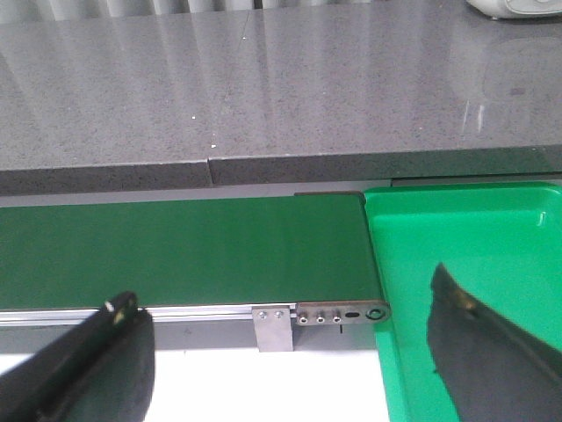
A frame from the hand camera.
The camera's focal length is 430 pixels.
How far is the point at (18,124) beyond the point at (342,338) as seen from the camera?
The extra depth of the point at (18,124) over the point at (342,338) is 19.5 cm.
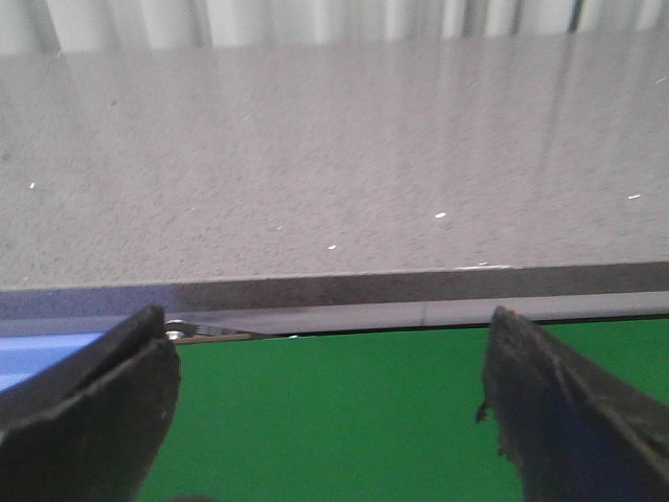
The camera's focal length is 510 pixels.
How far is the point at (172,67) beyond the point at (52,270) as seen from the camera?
The extra depth of the point at (172,67) over the point at (52,270) is 42.4 cm.
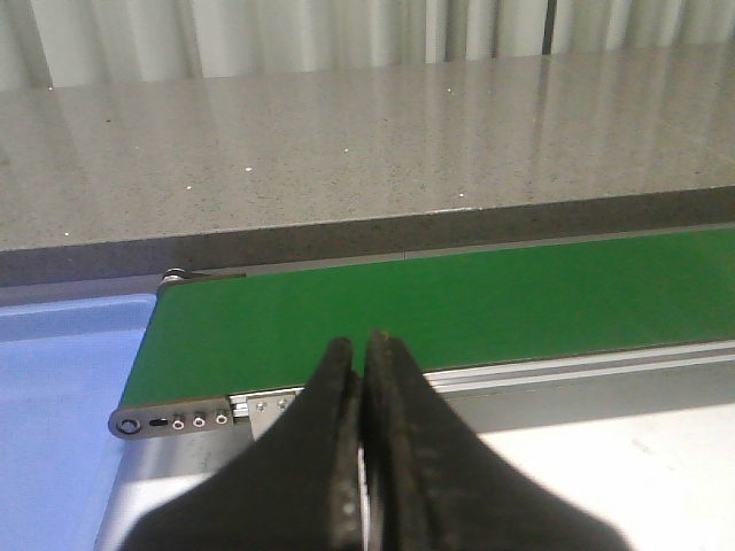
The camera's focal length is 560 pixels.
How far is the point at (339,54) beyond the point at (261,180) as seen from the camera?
The extra depth of the point at (339,54) over the point at (261,180) is 48.9 cm.
